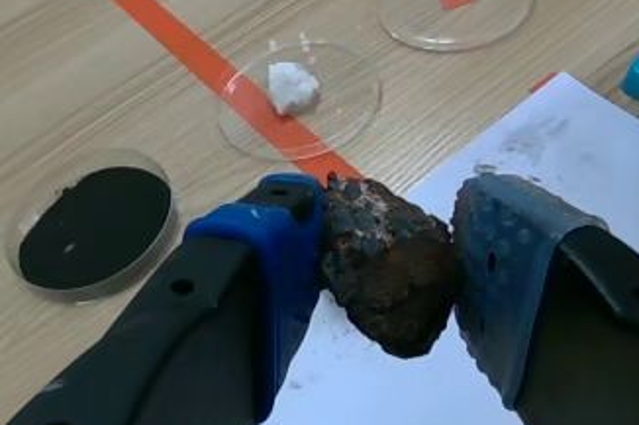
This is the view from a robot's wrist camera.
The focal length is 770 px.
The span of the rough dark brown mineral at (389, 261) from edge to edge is 0.03 m.
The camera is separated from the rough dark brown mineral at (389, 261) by 0.13 m.
